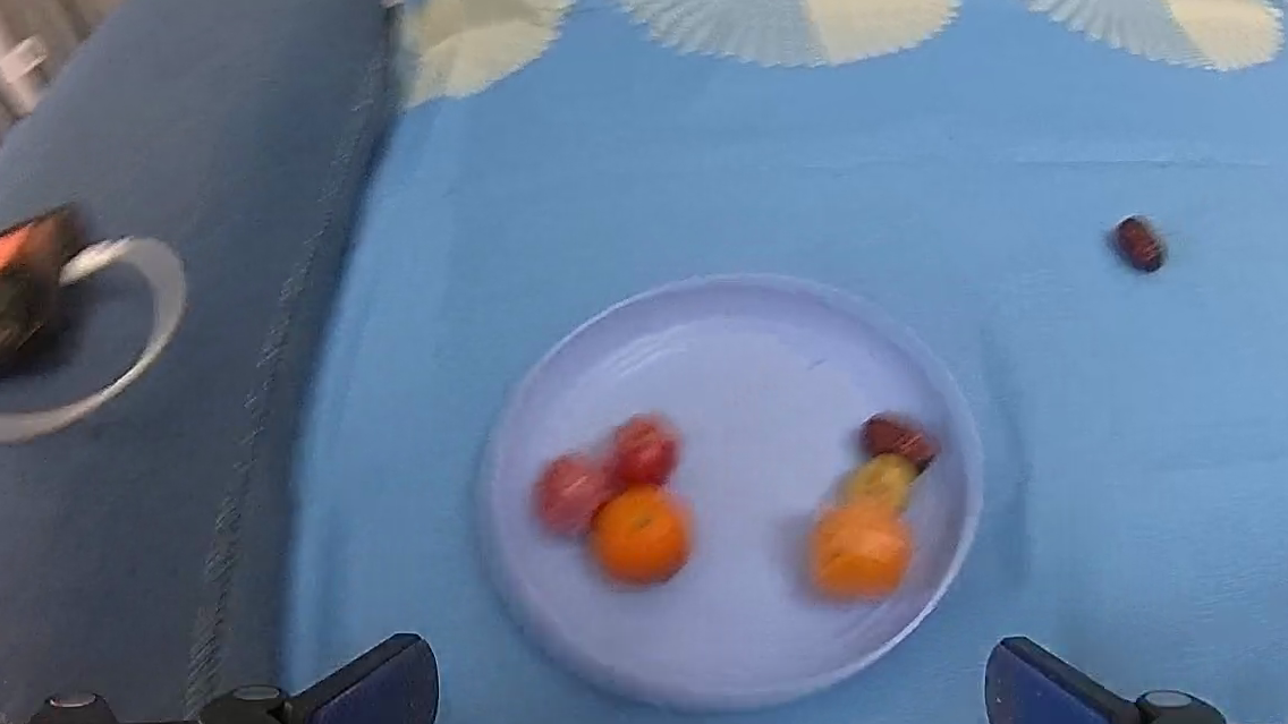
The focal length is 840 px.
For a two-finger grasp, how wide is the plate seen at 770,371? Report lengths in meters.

Approximately 0.205 meters

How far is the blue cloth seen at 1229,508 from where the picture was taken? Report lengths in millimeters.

Approximately 338 millimeters

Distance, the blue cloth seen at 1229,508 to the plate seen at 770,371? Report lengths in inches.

Approximately 9.0 inches

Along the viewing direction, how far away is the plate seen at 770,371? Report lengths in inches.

Approximately 15.4 inches

